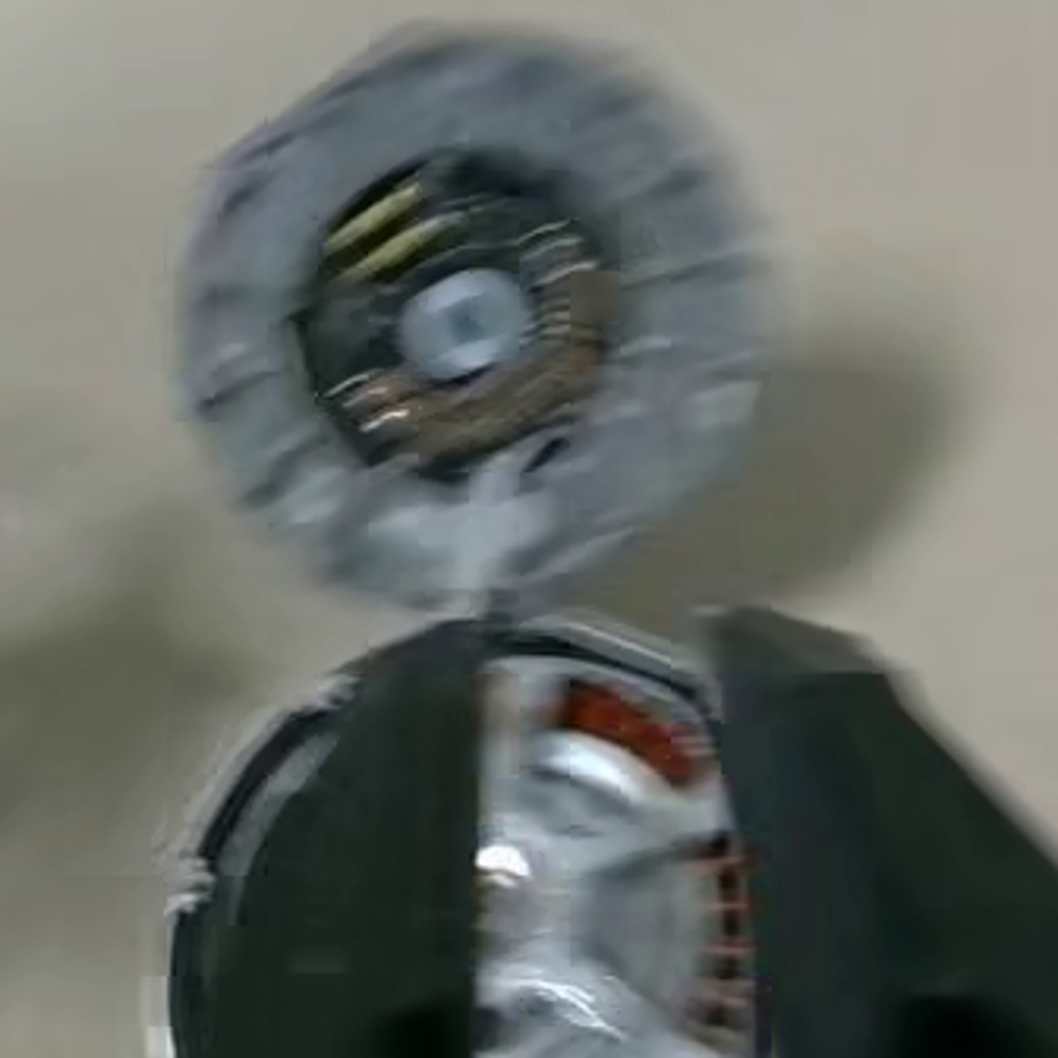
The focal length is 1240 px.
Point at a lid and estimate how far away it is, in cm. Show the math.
Position in the image: (473, 319)
Opposite edges: (236, 481), (710, 147)
Size in the image = sqrt((710 - 236)^2 + (481 - 147)^2) = 580 px
Physical size ≈ 8.9 cm
Depth = focal length * physical size / size in the image = 1240 * 8.9 / 580 = 19.0 cm
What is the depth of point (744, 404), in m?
0.187
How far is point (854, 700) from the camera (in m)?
0.082
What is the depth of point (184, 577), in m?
0.273
